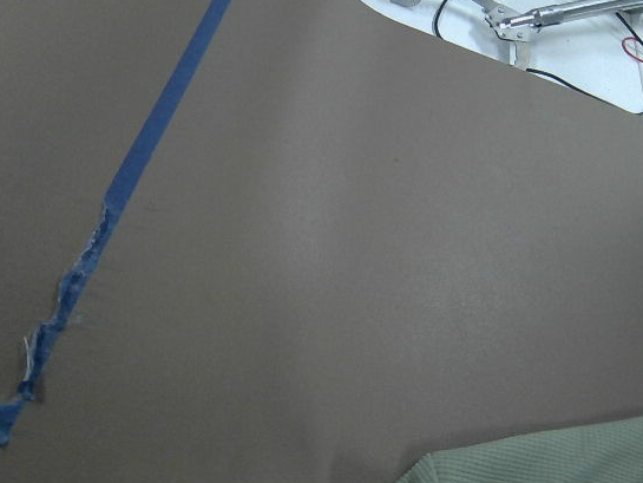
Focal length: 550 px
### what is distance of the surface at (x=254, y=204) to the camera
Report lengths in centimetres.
About 25.8 cm.

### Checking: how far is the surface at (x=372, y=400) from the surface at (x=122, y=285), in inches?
roughly 4.4 in

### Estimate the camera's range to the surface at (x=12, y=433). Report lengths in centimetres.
Its depth is about 18.6 cm.

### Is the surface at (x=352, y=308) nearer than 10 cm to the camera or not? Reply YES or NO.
NO.

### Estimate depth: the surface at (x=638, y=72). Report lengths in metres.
The depth is 0.607 m.

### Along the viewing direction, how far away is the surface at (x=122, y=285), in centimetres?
22.3 cm from the camera.

